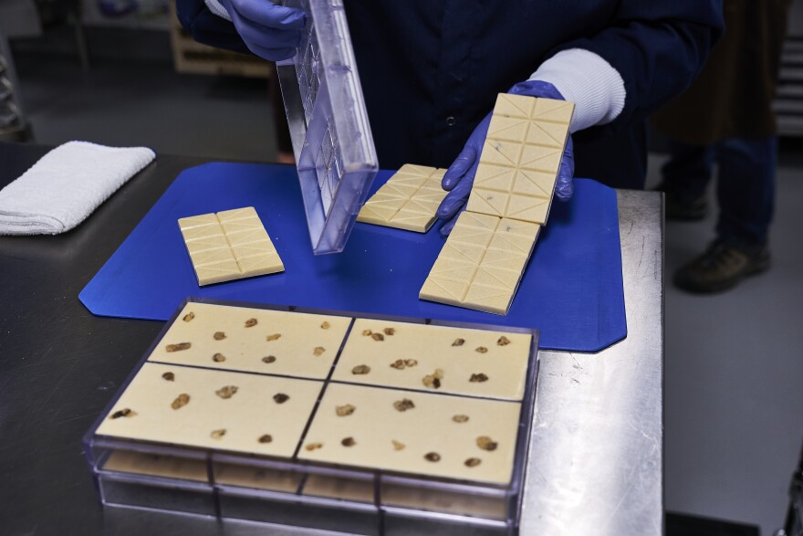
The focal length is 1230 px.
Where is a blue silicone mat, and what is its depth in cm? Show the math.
Pixel: (366, 263)
Edges: (119, 249), (621, 281)
Size in pixels = sqrt((621 - 119)**2 + (281 - 249)**2) = 503 px
Actual size ~ 55.1 cm
Distance = focal length * actual size / size in pixels = 1230 * 55.1 / 503 = 134.7 cm
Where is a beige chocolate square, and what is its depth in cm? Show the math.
Pixel: (415, 433)
Edges: (311, 425), (514, 442)
Size in pixels = sqrt((514 - 311)**2 + (442 - 425)**2) = 204 px
Actual size ~ 17.7 cm
Distance = focal length * actual size / size in pixels = 1230 * 17.7 / 204 = 106.7 cm
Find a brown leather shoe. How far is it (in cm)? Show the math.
Pixel: (721, 268)
Edges: (673, 281), (768, 253)
Size in pixels = sqrt((768 - 673)**2 + (281 - 253)**2) = 99 px
Actual size ~ 19.3 cm
Distance = focal length * actual size / size in pixels = 1230 * 19.3 / 99 = 239.8 cm
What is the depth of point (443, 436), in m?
1.074
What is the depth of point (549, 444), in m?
1.122
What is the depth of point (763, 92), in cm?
232.3
